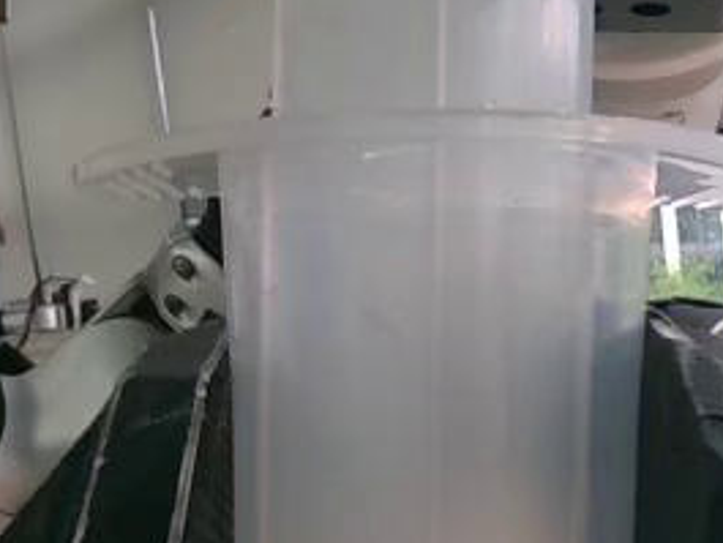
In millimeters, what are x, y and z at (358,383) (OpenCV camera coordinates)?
(0, 9, 87)

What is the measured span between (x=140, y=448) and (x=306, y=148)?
27 mm

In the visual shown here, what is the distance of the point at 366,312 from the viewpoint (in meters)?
0.087

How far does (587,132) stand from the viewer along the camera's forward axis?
0.083 metres

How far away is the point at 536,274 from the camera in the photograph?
0.085 metres

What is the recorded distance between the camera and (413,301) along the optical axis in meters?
0.086

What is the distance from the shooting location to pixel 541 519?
0.086 meters

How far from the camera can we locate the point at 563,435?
0.279ft

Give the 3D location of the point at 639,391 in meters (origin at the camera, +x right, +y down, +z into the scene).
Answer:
(0.022, 0.010, 0.087)

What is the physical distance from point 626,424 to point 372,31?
0.125 feet

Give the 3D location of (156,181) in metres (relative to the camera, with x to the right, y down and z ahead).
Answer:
(-0.018, -0.008, 0.096)

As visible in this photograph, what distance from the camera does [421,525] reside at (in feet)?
0.281

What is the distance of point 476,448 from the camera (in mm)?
85

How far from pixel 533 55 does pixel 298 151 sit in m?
0.021

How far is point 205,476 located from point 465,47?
4.0 centimetres

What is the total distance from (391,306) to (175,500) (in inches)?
0.99

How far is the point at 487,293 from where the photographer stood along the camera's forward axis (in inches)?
3.36
